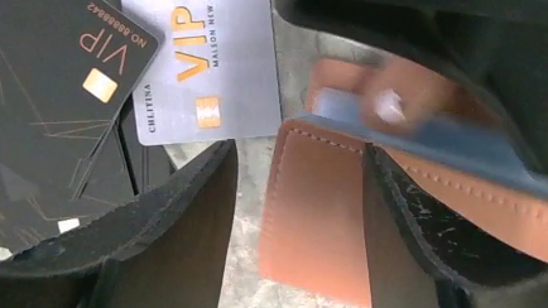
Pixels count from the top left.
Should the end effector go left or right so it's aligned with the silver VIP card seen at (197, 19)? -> left
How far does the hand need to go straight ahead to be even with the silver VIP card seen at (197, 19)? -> approx. 6.4 centimetres
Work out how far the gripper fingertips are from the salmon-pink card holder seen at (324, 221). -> approx. 2.7 centimetres
